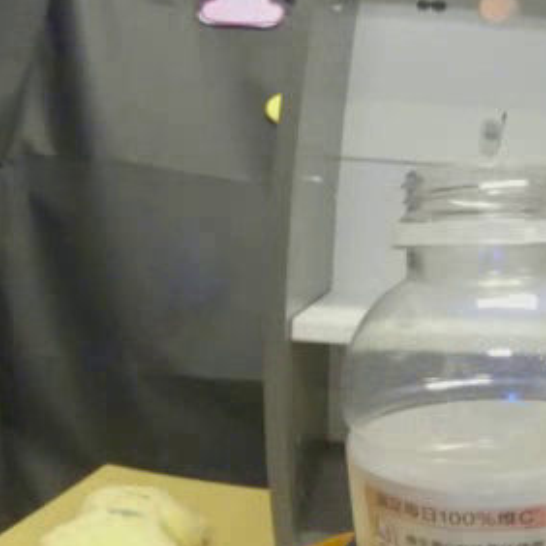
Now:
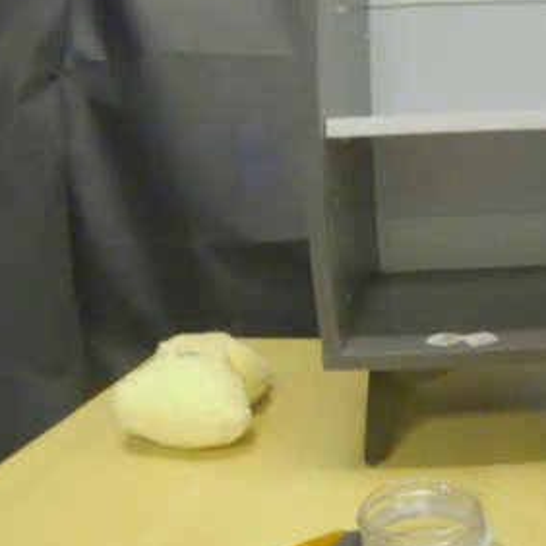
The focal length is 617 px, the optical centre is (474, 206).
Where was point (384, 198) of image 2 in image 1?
[337, 366]
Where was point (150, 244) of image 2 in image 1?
[80, 361]
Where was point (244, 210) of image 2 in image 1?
[182, 338]
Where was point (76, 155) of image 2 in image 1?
[12, 252]
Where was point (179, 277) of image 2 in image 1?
[108, 398]
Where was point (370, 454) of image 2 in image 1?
out of view
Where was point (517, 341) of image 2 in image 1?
out of view
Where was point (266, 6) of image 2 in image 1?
[227, 123]
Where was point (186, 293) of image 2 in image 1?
[115, 414]
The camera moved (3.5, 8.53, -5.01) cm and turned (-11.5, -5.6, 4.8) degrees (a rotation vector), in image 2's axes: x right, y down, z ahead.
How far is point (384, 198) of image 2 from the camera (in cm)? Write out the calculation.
Same point in image 1: (337, 366)
Lens distortion: too large to triangulate
Estimated depth ~ 73.2 cm
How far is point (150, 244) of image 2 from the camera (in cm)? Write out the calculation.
Same point in image 1: (80, 361)
Lens distortion: too large to triangulate
Estimated depth ~ 106.3 cm
